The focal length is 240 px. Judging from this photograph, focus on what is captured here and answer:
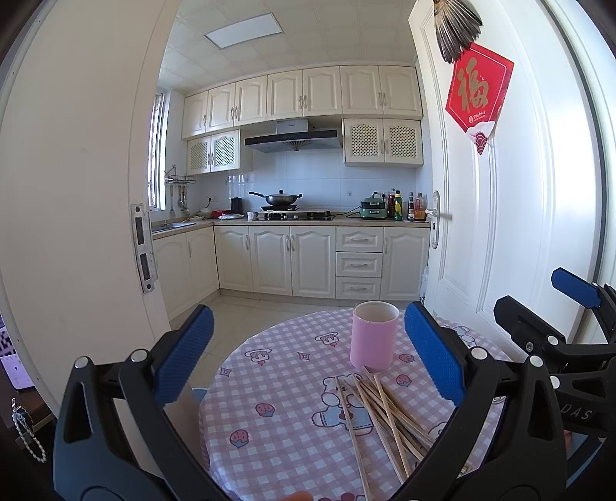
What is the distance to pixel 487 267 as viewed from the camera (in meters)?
0.563

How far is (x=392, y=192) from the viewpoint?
226.4cm

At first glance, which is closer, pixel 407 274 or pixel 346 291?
pixel 407 274

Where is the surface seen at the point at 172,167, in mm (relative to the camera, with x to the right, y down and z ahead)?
(-1541, -784, 2264)

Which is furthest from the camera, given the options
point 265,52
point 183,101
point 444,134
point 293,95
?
point 183,101

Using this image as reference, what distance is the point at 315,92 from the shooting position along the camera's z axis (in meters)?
1.963

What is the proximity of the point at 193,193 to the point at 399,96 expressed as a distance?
99.49 inches

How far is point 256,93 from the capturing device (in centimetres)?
207.5

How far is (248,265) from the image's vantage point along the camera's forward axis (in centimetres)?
223.8

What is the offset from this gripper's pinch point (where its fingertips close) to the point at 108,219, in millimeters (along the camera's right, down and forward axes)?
(-267, -59, 100)

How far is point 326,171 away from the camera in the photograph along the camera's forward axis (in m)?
2.460

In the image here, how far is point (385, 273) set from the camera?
6.474 feet

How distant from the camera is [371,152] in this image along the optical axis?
2.070m

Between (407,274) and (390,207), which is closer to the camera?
(407,274)

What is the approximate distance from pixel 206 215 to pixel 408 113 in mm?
2437

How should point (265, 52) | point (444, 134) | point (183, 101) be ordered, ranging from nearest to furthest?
point (444, 134) < point (265, 52) < point (183, 101)

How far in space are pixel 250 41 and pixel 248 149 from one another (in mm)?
1247

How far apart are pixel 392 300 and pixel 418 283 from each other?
282mm

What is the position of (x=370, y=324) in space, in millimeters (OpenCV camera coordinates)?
(96, 137, 349)

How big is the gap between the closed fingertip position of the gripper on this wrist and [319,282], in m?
2.027

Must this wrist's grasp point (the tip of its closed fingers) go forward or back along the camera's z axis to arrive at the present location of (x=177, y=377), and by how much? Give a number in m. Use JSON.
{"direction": "back", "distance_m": 0.060}

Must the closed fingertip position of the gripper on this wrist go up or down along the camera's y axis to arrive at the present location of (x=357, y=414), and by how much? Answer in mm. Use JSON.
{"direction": "down", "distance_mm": 221}

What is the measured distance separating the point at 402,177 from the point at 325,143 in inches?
33.76

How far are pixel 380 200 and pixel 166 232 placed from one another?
1805 millimetres

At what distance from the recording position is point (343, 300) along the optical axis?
2.108m

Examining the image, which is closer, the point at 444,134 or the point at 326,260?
the point at 444,134

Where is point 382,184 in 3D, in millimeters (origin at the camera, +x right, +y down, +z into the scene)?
(750, -549, 2360)
